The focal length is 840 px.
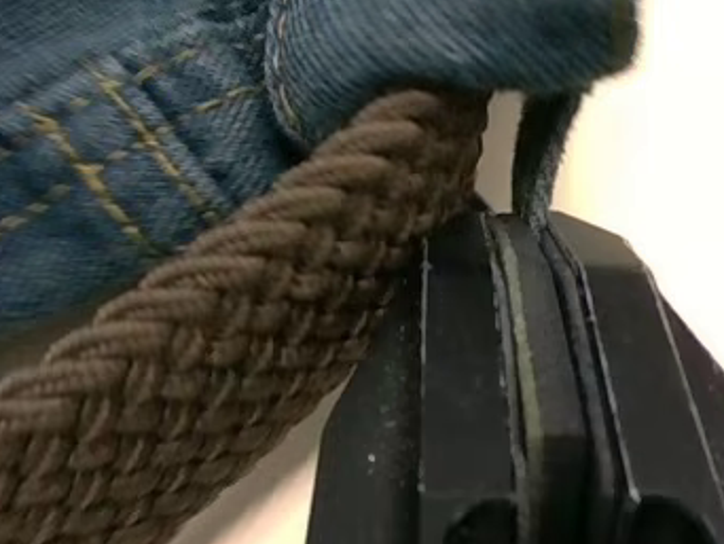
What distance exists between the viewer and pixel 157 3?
0.101 m

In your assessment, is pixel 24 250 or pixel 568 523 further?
pixel 24 250

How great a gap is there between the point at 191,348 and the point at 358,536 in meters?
0.025

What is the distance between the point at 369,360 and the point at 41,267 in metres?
0.044

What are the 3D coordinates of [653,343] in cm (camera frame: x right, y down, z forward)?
(2.3, 0.6, 6.5)

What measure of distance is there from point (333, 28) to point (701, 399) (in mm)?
52

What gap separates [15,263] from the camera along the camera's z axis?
0.094 metres

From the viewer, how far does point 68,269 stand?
0.310 ft

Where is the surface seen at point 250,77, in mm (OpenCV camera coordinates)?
(-13, -23, 98)

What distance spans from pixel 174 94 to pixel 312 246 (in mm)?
31

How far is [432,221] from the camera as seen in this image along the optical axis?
0.263 ft

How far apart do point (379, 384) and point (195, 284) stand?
0.064ft

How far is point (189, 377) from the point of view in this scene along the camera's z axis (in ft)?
0.251

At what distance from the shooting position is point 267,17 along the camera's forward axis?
0.100m

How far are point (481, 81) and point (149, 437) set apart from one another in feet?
0.144

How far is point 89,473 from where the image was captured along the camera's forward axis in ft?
0.255

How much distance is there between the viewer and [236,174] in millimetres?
95

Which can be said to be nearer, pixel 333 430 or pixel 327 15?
pixel 333 430

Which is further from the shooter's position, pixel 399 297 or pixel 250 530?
pixel 250 530

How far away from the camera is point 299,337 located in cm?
8.1

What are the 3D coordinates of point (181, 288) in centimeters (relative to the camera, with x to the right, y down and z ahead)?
(-1.5, 0.1, 7.4)
